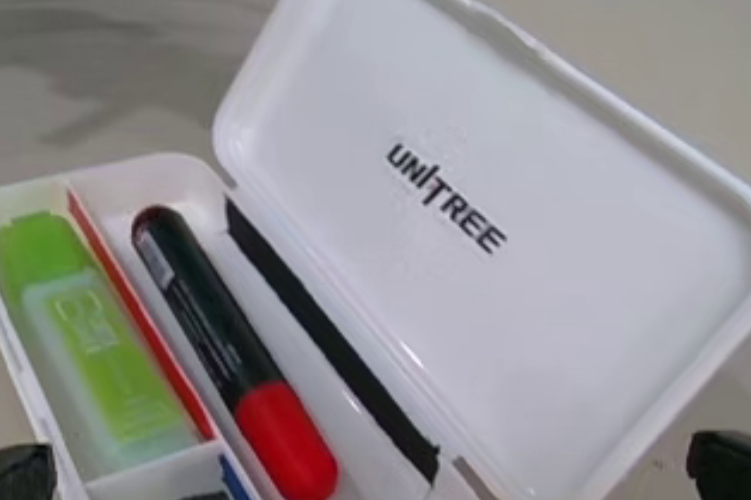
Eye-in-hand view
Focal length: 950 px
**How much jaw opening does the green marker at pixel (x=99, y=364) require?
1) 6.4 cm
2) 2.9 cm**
2

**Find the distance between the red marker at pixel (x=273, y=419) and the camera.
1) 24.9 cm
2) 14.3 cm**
1

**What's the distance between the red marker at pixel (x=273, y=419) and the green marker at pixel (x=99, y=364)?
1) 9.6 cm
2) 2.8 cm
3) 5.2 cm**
3

